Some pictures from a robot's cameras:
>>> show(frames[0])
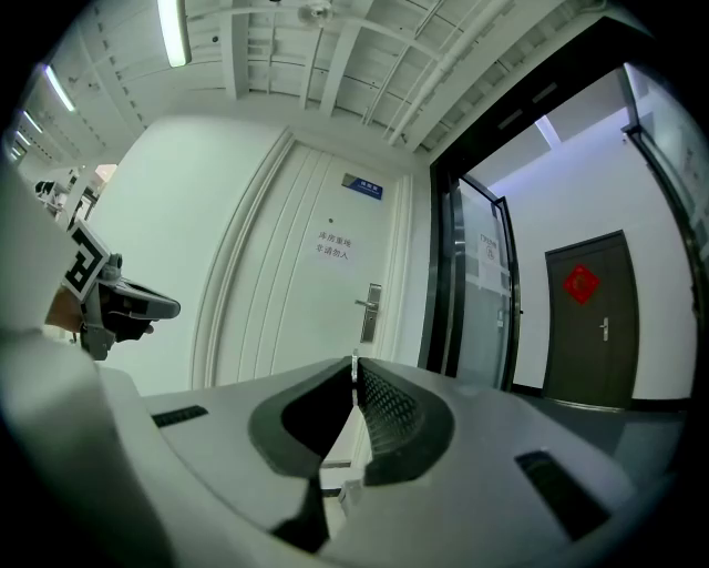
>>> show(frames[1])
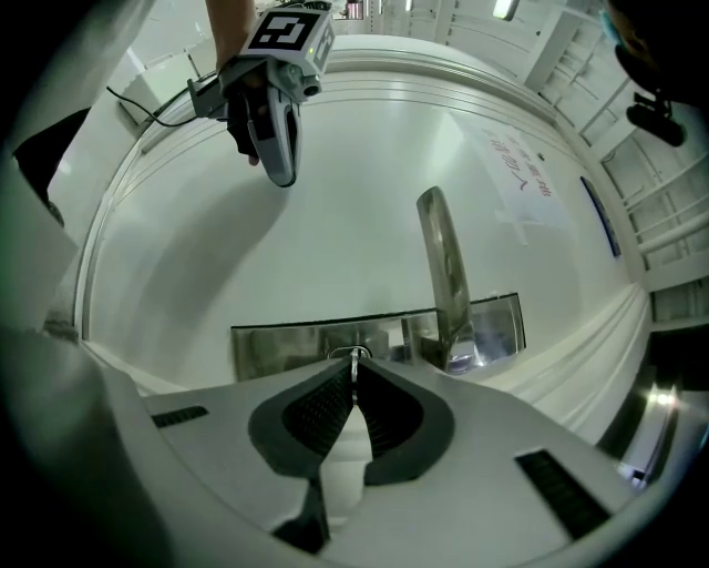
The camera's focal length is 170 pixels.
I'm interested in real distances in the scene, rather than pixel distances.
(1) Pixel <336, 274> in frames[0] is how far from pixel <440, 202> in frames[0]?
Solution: Around 990 mm.
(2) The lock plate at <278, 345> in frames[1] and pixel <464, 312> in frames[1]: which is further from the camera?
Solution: The lock plate at <278, 345> in frames[1].
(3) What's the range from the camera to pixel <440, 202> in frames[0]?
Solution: Around 1170 mm.
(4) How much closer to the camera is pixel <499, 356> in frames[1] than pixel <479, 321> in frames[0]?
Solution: 798 mm.
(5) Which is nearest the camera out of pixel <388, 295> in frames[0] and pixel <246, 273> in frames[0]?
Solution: Pixel <246, 273> in frames[0].
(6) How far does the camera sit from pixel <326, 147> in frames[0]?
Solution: Around 1019 mm.
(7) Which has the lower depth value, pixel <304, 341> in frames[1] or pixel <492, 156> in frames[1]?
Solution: Pixel <304, 341> in frames[1].
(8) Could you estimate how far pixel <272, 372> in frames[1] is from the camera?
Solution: Around 145 mm.
